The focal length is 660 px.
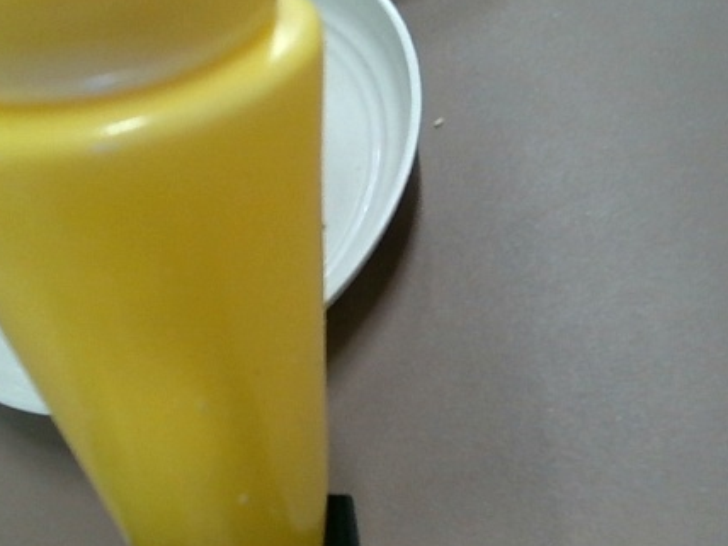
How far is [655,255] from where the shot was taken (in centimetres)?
19.9

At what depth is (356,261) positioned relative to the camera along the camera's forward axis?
0.190 meters

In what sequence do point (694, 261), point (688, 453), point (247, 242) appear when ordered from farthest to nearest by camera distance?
point (694, 261)
point (688, 453)
point (247, 242)

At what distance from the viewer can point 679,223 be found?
0.661ft

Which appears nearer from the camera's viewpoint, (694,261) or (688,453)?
(688,453)

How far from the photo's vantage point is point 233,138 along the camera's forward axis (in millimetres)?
56

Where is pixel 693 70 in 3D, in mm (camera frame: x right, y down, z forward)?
(106, -65, 223)

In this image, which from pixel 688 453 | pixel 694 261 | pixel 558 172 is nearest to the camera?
pixel 688 453

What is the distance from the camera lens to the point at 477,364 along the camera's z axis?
0.195 m

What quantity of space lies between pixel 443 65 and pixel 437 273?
0.276ft

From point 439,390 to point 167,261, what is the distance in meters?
0.145

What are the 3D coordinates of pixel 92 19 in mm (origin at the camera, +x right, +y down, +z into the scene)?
(-21, -19, 49)

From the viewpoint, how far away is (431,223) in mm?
219

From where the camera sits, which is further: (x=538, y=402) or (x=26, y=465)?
(x=26, y=465)

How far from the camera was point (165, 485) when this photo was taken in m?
0.083

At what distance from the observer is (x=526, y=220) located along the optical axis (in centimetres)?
21.2

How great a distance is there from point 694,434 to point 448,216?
94 mm

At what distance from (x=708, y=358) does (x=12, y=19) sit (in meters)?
0.185

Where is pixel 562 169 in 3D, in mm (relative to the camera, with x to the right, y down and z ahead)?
(63, -33, 217)

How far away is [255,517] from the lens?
0.321 ft

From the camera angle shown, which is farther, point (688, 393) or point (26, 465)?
point (26, 465)

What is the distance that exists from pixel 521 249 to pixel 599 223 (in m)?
0.024
